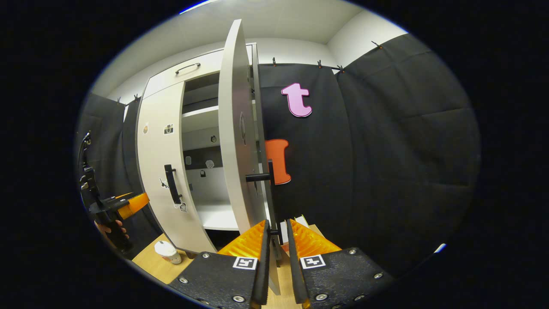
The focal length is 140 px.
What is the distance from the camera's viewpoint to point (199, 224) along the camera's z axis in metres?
0.39

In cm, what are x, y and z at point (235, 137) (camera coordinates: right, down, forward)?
(-3.9, -2.2, 12.9)

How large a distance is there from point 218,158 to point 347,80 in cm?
106.4

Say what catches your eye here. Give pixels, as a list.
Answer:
- white cup [168, 252]
- wooden floor [154, 261]

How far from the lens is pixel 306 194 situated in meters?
0.86

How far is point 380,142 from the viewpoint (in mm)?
621

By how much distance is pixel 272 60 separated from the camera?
91.2 centimetres

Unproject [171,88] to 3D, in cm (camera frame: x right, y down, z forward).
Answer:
(-40.7, -30.7, 35.3)

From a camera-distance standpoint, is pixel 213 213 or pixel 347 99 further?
pixel 347 99

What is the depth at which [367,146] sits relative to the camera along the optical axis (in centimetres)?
71.8

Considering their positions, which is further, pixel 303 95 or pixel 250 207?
pixel 303 95

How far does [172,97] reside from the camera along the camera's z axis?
35.5 centimetres

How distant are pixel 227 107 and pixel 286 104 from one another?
2.642 ft

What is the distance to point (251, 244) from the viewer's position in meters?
0.09

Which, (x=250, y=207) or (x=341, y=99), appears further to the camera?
(x=341, y=99)

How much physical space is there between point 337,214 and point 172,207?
994mm

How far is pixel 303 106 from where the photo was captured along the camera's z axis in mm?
837

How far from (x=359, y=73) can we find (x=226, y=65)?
0.97m
